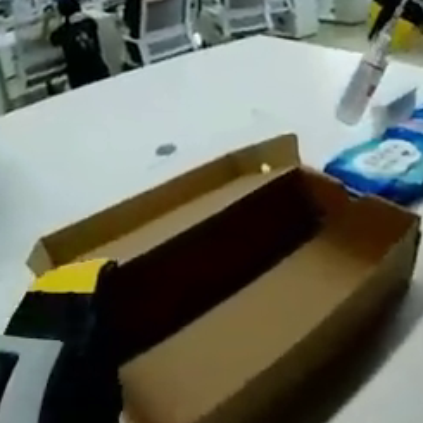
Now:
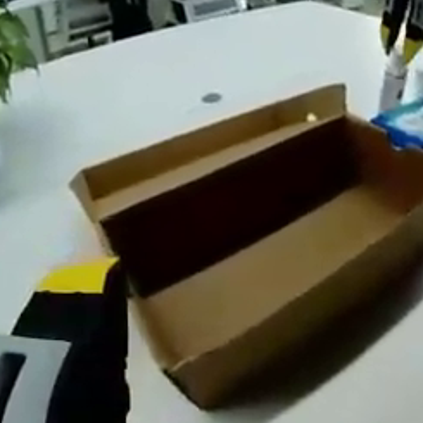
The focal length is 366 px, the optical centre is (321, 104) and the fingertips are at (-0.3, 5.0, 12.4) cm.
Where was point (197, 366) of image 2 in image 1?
out of view
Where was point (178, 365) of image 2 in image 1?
out of view
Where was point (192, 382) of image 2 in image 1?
out of view
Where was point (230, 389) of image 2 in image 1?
out of view
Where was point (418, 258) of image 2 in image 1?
[389, 305]
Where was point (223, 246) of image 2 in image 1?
[189, 309]
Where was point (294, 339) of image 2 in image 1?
[269, 403]
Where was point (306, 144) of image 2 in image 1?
[261, 198]
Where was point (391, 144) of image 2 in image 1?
[347, 193]
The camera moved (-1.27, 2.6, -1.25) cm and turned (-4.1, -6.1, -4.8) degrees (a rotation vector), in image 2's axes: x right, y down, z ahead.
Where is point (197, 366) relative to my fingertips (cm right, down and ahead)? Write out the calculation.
Same point in image 1: out of view, so can't triangulate
Estimated depth ≈ 16.2 cm
Right of the camera ≈ -7.2 cm
Down from the camera ≈ 15.2 cm
Offset = (right, down, depth) − fingertips = (-7.2, 15.2, 16.2) − (-0.3, 5.0, 12.4) = (-6.9, 10.2, 3.8) cm
If I closed now, would that point be between the fingertips? no
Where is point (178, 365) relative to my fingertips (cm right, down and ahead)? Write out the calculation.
Same point in image 1: out of view, so can't triangulate
Estimated depth ≈ 15.3 cm
Right of the camera ≈ -7.9 cm
Down from the camera ≈ 14.5 cm
Offset = (right, down, depth) − fingertips = (-7.9, 14.5, 15.3) − (-0.3, 5.0, 12.4) = (-7.6, 9.5, 2.9) cm
If I closed now, would that point be between the fingertips? no
